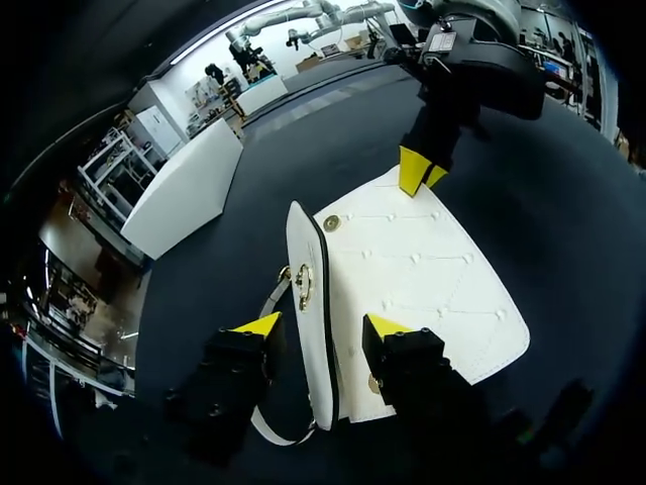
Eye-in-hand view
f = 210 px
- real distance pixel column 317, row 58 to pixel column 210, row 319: 5.34 meters
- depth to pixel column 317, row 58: 3.51 meters
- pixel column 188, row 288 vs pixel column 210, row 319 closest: Pixel column 210, row 319
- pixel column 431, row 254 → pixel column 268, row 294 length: 0.19 meters
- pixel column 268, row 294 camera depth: 0.26 meters
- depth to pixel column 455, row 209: 0.22 meters
